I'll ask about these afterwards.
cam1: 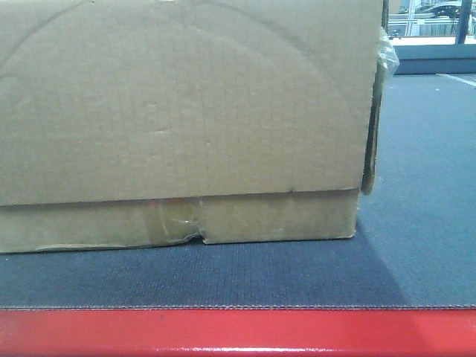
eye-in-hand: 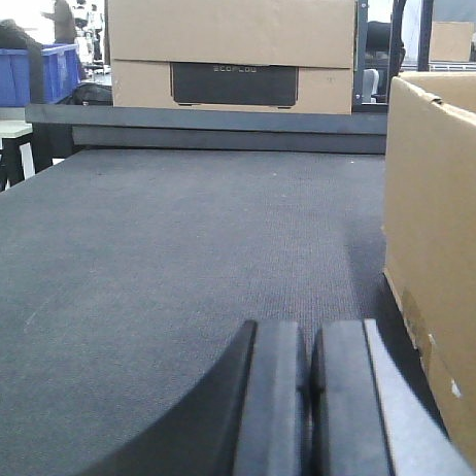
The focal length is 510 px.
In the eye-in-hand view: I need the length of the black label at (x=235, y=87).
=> Maybe 0.25 metres.
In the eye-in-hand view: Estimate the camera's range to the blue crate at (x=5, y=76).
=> 1.50 metres or so.
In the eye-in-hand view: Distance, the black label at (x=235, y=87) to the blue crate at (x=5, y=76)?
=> Roughly 0.89 metres in a straight line.
